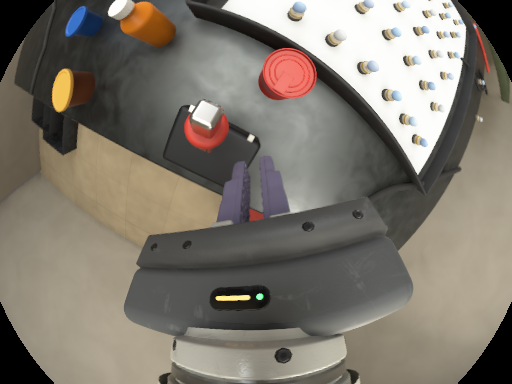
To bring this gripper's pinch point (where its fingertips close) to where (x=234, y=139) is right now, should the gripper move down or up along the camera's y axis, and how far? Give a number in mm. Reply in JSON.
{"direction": "up", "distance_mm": 49}

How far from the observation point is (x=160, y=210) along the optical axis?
1.187 meters

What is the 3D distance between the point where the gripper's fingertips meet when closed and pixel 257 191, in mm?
167

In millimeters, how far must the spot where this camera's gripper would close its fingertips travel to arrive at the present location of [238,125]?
138

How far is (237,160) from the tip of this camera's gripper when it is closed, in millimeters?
89

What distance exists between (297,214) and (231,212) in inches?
1.67

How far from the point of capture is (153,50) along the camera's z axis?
6.81 inches

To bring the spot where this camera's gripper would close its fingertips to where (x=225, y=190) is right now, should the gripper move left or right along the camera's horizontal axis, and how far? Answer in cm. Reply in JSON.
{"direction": "left", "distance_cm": 2.0}

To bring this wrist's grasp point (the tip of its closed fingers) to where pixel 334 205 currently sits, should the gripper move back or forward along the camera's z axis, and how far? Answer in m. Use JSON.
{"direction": "back", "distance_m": 0.088}

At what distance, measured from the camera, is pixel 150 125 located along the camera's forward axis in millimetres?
241

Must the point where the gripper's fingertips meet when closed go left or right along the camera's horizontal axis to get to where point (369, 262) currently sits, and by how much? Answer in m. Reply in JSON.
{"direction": "right", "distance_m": 0.036}

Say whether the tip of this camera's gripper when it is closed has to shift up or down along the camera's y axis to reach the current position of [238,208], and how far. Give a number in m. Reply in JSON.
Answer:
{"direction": "down", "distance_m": 0.031}

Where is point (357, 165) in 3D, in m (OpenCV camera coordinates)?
(0.208, -0.054, 0.298)

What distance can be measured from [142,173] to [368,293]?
132.2cm

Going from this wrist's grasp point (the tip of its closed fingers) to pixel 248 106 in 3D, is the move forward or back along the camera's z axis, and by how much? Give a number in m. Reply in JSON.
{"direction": "forward", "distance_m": 0.090}

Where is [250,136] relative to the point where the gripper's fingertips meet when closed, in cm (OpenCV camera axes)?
(-0.6, -5.2, 6.3)

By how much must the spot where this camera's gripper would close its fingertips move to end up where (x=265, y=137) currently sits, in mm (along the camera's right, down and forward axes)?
(17, -69, 116)

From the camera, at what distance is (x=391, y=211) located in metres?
0.369

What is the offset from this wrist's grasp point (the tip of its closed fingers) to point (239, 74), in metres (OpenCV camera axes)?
(-0.024, -0.160, 0.063)

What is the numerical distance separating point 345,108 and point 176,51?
304 millimetres
